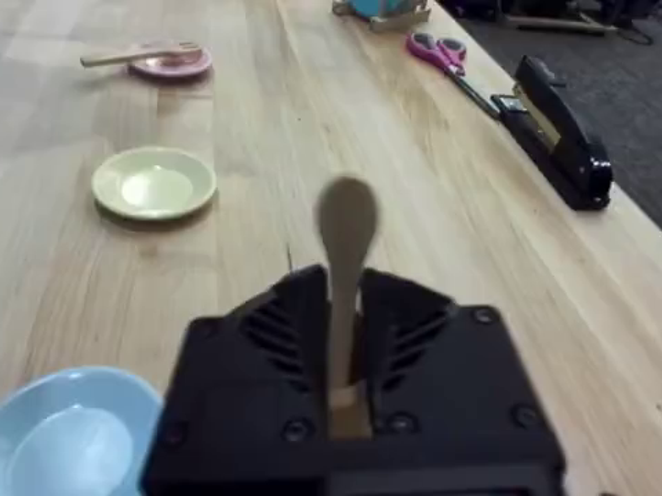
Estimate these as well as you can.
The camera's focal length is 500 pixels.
Along the viewing direction, how far away is the surface at column 421, row 212? 14.9 in
Along the viewing direction, how far away is the pink plate at column 170, row 64? 18.8 in
Along the viewing direction, how far away is the black stapler at column 562, row 131? 17.4 in
